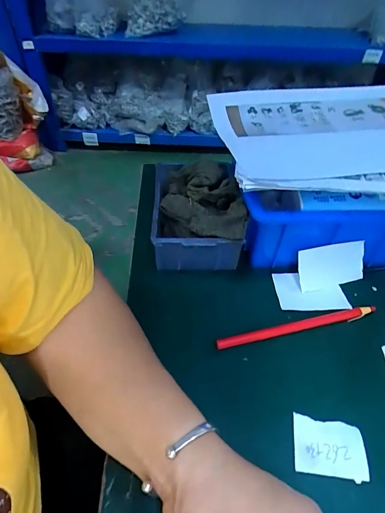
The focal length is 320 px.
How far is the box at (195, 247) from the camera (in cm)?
38.0
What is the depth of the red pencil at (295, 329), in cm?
31.4
